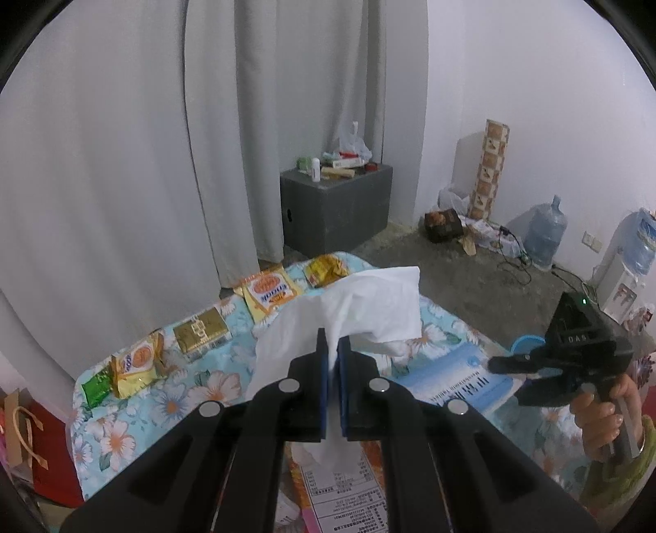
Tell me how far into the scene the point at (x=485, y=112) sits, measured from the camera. Close to 1194 millimetres.
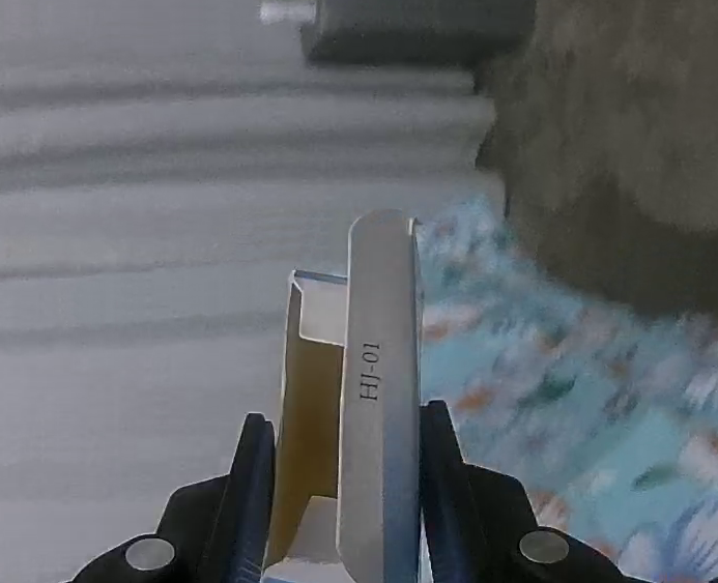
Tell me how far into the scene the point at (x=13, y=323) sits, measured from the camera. Close to 1279 millimetres.
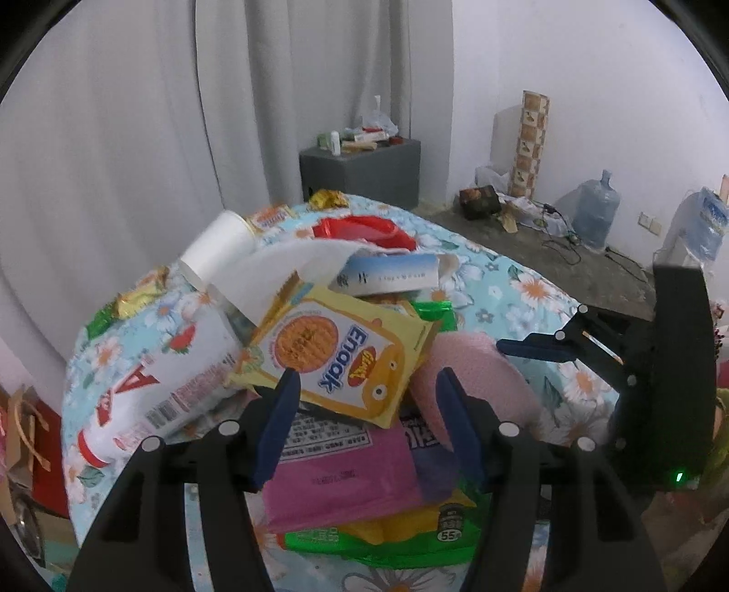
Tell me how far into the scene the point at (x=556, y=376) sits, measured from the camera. Close to 202 millimetres.
